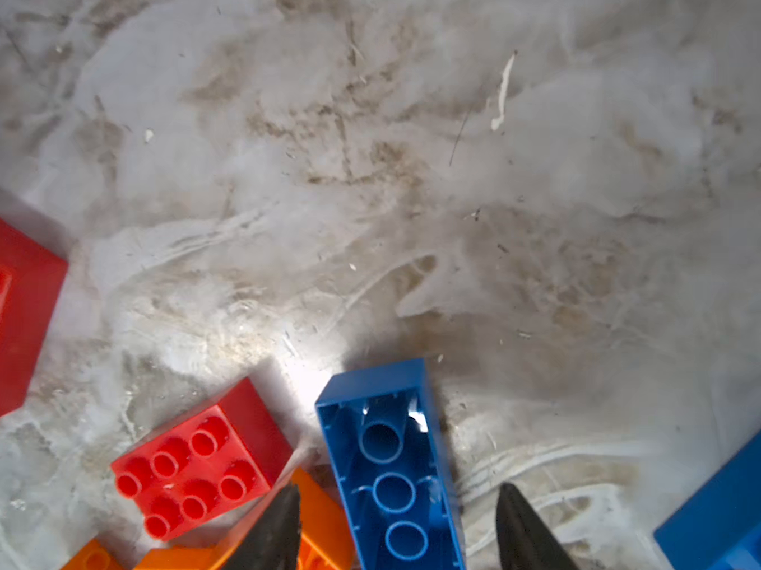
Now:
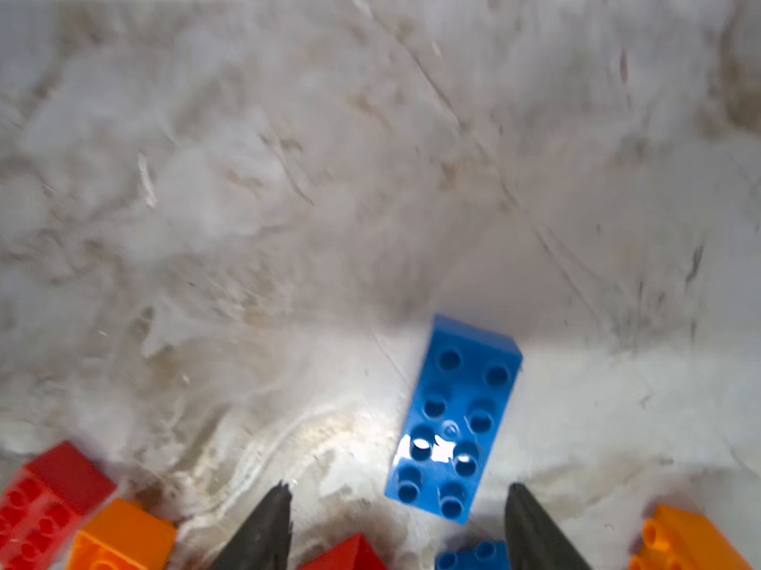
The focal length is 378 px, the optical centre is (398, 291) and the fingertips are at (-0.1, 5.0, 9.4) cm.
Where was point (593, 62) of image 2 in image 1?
out of view
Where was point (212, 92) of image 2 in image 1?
[654, 7]
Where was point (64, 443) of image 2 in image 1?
[244, 380]
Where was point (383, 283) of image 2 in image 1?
[755, 335]
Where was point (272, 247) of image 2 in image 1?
[634, 240]
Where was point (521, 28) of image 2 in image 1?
out of view
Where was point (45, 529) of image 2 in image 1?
[228, 492]
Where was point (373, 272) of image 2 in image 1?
[750, 318]
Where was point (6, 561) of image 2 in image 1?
[147, 505]
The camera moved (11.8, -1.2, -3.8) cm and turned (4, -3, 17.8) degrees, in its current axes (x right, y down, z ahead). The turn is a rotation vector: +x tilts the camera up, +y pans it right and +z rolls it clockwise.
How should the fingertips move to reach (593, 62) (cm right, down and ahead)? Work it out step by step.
In image 1: out of view, so can't triangulate
Estimated depth ≈ 12.5 cm
Right of the camera ≈ 6.5 cm
Down from the camera ≈ -7.1 cm
Offset = (right, down, depth) - fingertips = (6.5, -7.1, 12.5) - (-0.1, 5.0, 9.4) = (6.6, -12.1, 3.1) cm
Would the fingertips close on that exact spot? no
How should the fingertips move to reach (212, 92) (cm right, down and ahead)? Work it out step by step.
In image 1: (654, 7)
Lens distortion: small
Corrected for the turn = (654, 7) rotated by (-4, 3, -17.8) degrees = (574, -26)
Disparity in x = 574 - 212 = 362 px
Pixels from centre = 574 - 398 = 176 px
Depth = (focal length · move right - pixels from centre · move ahead) / disparity = (378 · 11.8 - 176 · (-3.8)) / 362 = (4460.4 - (-668.8)) / 362 = 5129.2 / 362 = 14.2 cm
Right of the camera ≈ -7.0 cm
Down from the camera ≈ -7.0 cm
Offset = (right, down, depth) - fingertips = (-7.0, -7.0, 14.2) - (-0.1, 5.0, 9.4) = (-6.9, -12.0, 4.8) cm
Would the fingertips close on that exact spot? no
